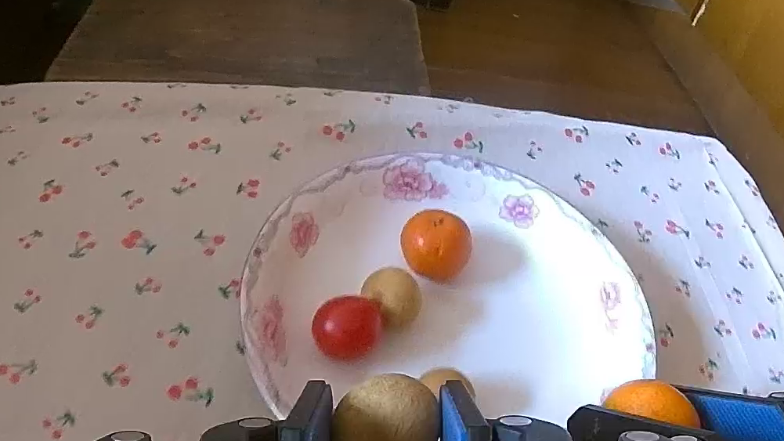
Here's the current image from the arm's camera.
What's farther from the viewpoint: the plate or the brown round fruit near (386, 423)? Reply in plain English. The plate lies farther out.
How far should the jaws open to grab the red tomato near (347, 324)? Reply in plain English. I'd estimate 28 mm.
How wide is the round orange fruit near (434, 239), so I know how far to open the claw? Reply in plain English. About 33 mm.
